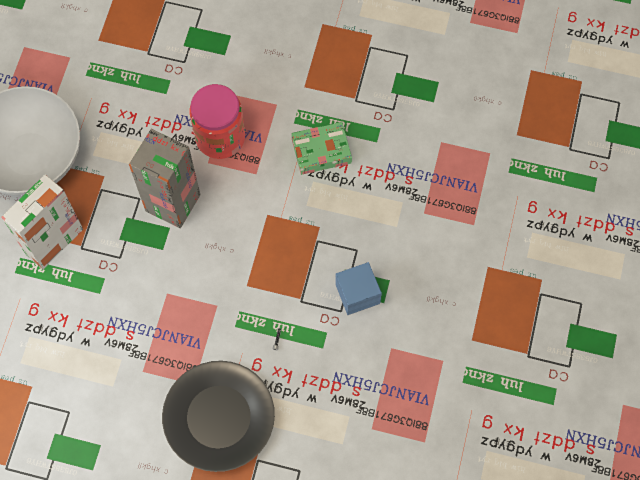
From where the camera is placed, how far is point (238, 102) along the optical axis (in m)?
2.035

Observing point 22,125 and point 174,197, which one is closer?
point 174,197

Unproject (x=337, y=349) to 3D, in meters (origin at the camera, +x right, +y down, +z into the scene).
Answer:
(0.028, 0.177, 2.014)

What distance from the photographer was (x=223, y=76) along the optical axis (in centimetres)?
218.8

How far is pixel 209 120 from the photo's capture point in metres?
2.022

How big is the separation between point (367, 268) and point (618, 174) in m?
0.475

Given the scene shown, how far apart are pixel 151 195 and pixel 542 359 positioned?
68.3cm

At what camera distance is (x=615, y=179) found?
6.948 feet

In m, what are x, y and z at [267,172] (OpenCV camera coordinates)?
(-0.090, -0.115, 2.124)

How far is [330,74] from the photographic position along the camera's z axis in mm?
2189

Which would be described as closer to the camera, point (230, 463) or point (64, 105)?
point (230, 463)

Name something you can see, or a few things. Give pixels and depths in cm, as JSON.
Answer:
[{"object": "plate", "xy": [218, 416], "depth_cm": 197.1}, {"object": "box", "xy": [165, 178], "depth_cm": 190.6}]

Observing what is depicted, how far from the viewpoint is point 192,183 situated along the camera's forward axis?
2.033 metres

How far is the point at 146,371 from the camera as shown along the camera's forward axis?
2.002 meters

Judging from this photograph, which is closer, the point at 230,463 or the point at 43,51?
the point at 230,463

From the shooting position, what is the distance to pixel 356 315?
2.034m

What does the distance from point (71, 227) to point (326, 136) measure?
45.3 cm

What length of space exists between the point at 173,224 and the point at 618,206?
75.0cm
